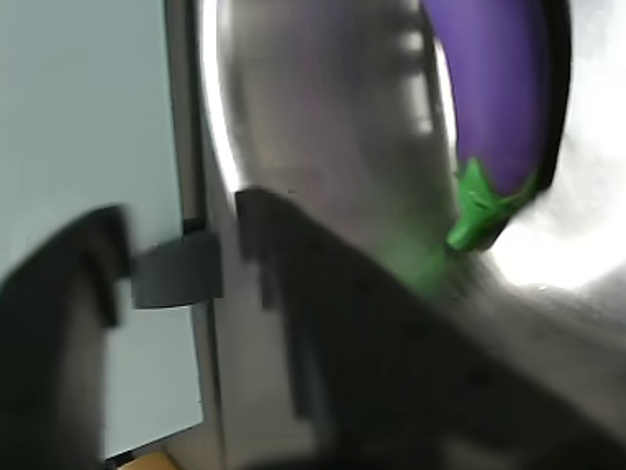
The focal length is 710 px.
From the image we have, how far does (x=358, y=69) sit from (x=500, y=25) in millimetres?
63

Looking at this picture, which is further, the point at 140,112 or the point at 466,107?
the point at 140,112

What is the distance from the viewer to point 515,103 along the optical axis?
22.6 centimetres

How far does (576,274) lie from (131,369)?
39.4 cm

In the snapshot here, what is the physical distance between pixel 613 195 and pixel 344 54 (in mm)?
110

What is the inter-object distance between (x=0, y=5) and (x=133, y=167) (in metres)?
0.149

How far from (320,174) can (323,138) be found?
0.013 m

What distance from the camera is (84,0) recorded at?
416 millimetres

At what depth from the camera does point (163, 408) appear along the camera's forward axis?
57.1cm

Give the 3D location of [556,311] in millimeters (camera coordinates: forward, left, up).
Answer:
(248, -90, -27)

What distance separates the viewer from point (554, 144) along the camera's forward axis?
0.244 m

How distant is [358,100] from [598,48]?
94 mm

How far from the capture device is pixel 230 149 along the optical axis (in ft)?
0.809

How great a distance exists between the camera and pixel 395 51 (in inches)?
10.39

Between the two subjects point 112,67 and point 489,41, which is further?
point 112,67

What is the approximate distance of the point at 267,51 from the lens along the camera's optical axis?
0.796 ft

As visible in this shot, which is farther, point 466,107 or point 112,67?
point 112,67

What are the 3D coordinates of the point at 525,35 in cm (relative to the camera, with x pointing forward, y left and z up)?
(21.8, -7.1, 6.7)

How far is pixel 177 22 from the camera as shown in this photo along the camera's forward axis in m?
0.460

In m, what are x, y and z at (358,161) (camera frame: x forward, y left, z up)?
(0.264, -0.017, 0.028)

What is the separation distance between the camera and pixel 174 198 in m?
0.500
